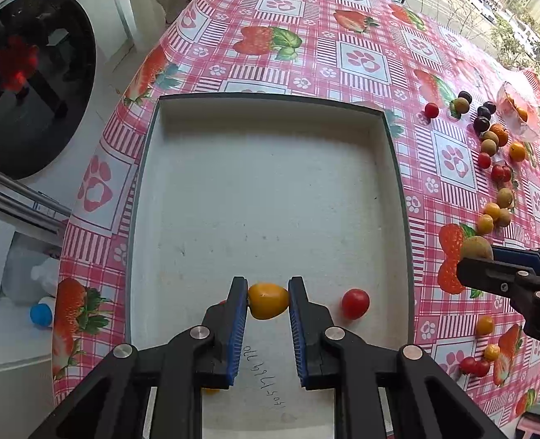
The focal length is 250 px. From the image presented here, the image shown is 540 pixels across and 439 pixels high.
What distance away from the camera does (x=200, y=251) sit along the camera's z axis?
194mm

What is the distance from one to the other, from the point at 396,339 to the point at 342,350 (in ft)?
0.486

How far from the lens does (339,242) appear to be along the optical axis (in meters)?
0.206

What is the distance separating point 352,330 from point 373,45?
37.7 cm

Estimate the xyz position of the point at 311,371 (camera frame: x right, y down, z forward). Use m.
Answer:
(0.013, 0.047, 0.068)

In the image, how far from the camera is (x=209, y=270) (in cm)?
19.0

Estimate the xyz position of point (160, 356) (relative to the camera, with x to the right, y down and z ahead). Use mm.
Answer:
(-37, 46, 70)

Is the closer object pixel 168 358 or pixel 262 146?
pixel 168 358

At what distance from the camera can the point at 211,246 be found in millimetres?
196

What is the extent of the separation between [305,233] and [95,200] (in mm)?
178

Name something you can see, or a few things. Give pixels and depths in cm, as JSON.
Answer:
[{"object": "yellow tomato", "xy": [268, 300], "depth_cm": 11.2}, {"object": "white tray", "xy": [266, 111], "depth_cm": 21.9}, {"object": "strawberry-print tablecloth", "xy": [361, 61], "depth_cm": 27.6}]

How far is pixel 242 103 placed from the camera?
210 millimetres

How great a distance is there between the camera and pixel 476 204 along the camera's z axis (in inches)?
9.36

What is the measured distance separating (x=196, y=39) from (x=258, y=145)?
18.3 cm

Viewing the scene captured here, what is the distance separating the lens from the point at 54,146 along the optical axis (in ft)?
1.633

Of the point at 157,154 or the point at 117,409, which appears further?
the point at 157,154

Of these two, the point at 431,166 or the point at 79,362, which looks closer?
the point at 79,362

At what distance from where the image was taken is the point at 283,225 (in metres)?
0.205
